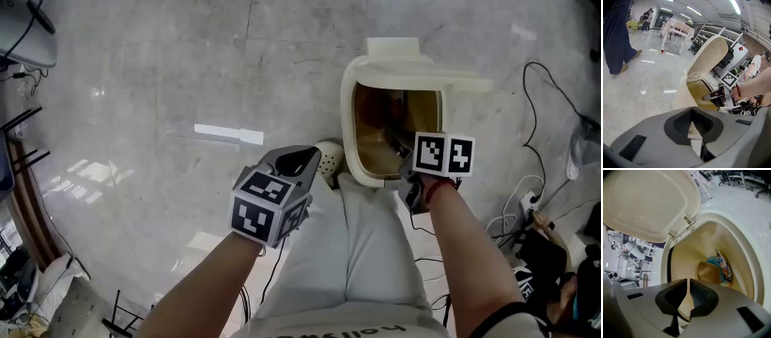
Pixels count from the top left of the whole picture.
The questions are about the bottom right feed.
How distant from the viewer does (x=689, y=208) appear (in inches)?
3.28

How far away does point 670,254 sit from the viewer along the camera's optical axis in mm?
178

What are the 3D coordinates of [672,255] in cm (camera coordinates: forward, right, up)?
(18.5, -5.4, -0.7)

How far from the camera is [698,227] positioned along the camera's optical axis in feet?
0.344

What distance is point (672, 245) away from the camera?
0.156 m

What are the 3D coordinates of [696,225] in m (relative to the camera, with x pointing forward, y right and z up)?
(0.109, 0.022, 0.070)

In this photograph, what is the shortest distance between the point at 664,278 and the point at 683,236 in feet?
0.474

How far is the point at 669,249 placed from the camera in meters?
0.170

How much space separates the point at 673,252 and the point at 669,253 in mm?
19

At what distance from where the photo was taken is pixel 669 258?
0.571 ft

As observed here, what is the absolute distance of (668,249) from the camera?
6.60 inches

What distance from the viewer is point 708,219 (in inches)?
3.36

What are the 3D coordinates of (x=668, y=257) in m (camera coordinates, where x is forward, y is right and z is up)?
(0.169, -0.067, -0.012)

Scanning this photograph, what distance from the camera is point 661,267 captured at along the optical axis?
5.81 inches
